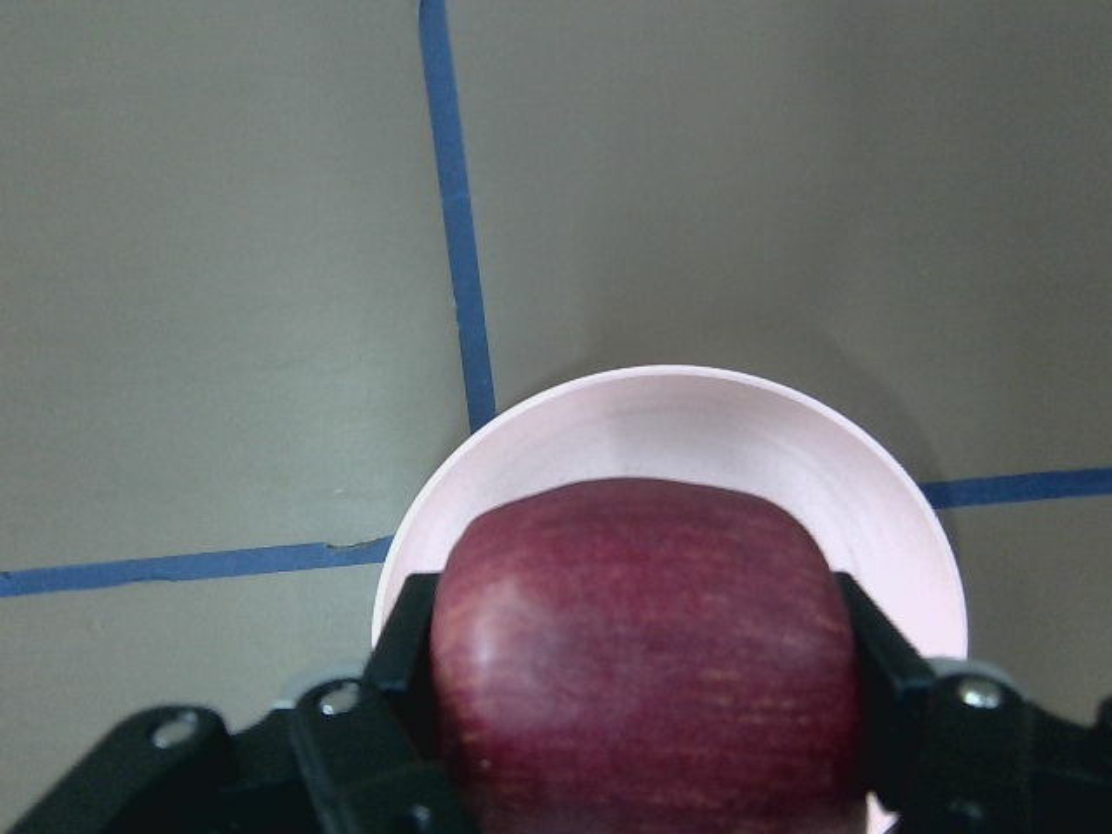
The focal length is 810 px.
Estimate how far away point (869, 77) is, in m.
0.27
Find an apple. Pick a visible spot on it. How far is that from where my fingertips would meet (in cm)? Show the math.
Where the fingertips would meet: at (628, 611), depth ≈ 15.9 cm
Apple: at (647, 664), depth ≈ 12.0 cm
Ahead = object depth - fingertip depth = 12.0 - 15.9 = -3.9 cm
Right of the fingertips ≈ 0.0 cm
Down from the fingertips ≈ -0.2 cm
Distance = sqrt(ahead^2 + right^2 + down^2) = sqrt((-3.9)^2 + 0.0^2 + (-0.2)^2) = 3.9 cm
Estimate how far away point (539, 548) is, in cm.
13.2
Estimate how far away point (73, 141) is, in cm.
28.0
